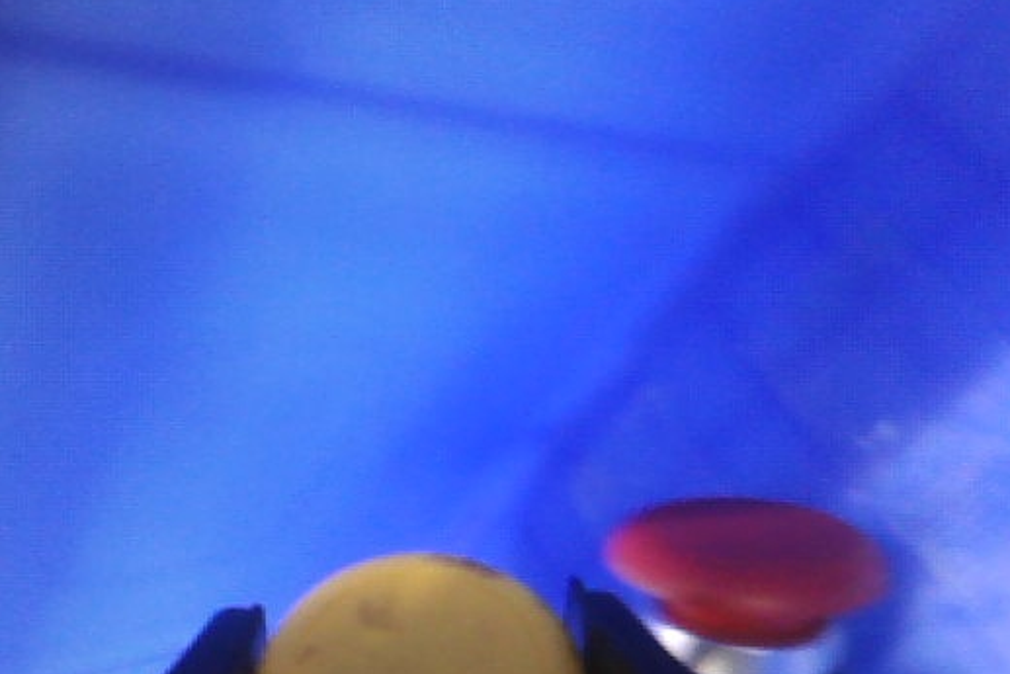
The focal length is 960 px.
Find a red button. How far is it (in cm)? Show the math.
Pixel: (749, 573)
Opposite edges: (616, 572), (885, 572)
Span in pixels = 885 − 616 = 269 px
Physical span ≈ 4.1 cm
Distance from the camera = focal length × physical span ÷ span in pixels = 960 × 4.1 ÷ 269 = 14.6 cm
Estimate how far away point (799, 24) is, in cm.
13.4
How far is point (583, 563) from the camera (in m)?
0.203
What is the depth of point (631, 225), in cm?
15.6
